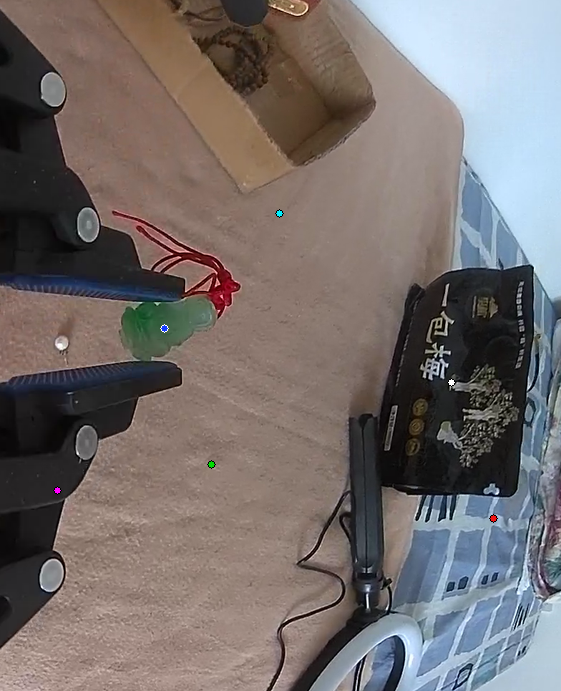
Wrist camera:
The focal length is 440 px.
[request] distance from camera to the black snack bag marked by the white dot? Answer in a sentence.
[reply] The scene depth at the black snack bag marked by the white dot is 40.2 cm.
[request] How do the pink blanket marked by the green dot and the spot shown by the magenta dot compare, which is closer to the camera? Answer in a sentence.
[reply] For the pink blanket marked by the green dot versus the spot shown by the magenta dot, closer to the camera is the spot shown by the magenta dot.
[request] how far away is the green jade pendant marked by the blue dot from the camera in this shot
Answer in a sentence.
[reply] The green jade pendant marked by the blue dot lies at roughly 12.4 cm from the camera.
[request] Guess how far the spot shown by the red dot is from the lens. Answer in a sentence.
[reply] From the look of it, the spot shown by the red dot is 69.3 cm from the camera.
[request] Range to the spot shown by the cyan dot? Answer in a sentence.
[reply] The image puts the spot shown by the cyan dot at a depth of 36.6 cm.
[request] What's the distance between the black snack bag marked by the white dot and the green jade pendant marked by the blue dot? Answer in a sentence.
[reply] The black snack bag marked by the white dot and the green jade pendant marked by the blue dot sit about 34.4 cm from each other.
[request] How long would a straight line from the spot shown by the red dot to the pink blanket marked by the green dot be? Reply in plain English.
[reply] Straight-line distance, the spot shown by the red dot to the pink blanket marked by the green dot: 62.5 cm.
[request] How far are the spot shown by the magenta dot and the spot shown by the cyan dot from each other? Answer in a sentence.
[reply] The actual distance between the spot shown by the magenta dot and the spot shown by the cyan dot is close to 33.2 cm.
